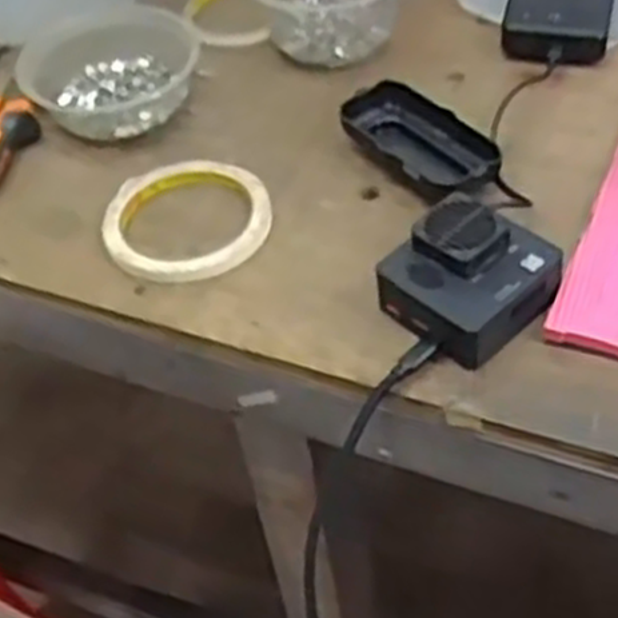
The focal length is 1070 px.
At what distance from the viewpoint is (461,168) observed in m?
0.645

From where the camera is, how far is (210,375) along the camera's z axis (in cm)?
60.9

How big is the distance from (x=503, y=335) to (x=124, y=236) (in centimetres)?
23.6

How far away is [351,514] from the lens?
1.057 meters

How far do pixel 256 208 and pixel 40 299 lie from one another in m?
0.134

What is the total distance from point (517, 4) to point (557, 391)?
1.057ft

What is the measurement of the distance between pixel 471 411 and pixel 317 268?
0.137 m

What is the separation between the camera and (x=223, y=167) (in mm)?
669

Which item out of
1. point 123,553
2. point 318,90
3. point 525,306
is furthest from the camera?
point 123,553

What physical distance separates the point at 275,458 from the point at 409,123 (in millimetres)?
226

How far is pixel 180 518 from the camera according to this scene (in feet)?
4.605

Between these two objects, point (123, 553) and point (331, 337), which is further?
point (123, 553)

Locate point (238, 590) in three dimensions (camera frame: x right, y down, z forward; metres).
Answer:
(-0.077, 0.314, 1.211)

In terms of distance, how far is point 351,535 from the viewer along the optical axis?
1071 millimetres

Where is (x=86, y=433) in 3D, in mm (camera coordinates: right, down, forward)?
(-279, 156, 1388)

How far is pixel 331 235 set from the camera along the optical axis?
2.087 feet

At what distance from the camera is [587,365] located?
1.777ft

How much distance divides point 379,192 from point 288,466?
175mm

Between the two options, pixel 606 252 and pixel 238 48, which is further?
pixel 238 48

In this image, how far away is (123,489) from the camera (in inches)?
54.98

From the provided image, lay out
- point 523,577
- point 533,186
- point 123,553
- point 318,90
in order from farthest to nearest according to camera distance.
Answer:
point 123,553
point 523,577
point 318,90
point 533,186

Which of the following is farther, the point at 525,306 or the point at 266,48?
the point at 266,48

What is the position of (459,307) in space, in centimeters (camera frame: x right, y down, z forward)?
(7.7, -0.1, 54.0)
